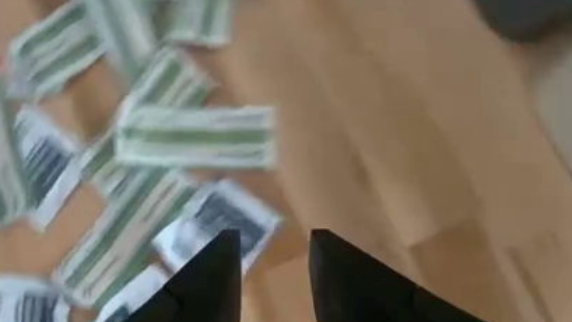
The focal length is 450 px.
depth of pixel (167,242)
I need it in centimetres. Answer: 23.5 centimetres.
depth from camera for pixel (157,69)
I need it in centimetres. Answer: 24.5 centimetres.
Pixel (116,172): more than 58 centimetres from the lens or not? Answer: No.
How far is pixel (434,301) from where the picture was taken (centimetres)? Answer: 7.1 centimetres.
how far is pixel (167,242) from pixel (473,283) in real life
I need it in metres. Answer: 0.158 metres.
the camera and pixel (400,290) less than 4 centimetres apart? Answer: No.
